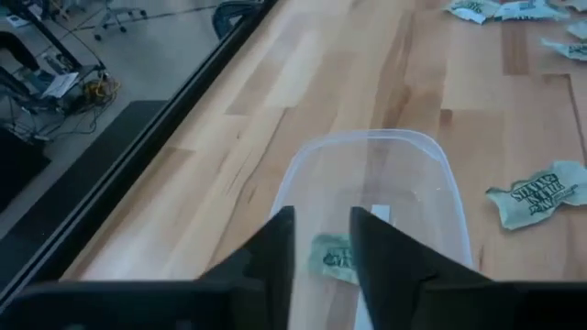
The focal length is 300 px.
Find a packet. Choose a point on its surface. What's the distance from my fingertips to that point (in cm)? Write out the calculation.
Where the fingertips would meet: pixel (323, 219), depth ≈ 11.0 cm
Packet: pixel (526, 203), depth ≈ 17.0 cm
Forward = object depth - fingertip depth = 17.0 - 11.0 = 6.0 cm
Right of the fingertips ≈ 12.4 cm
Down from the fingertips ≈ 0.1 cm
Total distance = √(forward² + right² + down²) = √(6.0² + 12.4² + 0.1²) = 13.8 cm
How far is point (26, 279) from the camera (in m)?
0.24
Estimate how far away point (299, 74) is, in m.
0.34
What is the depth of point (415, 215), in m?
0.19
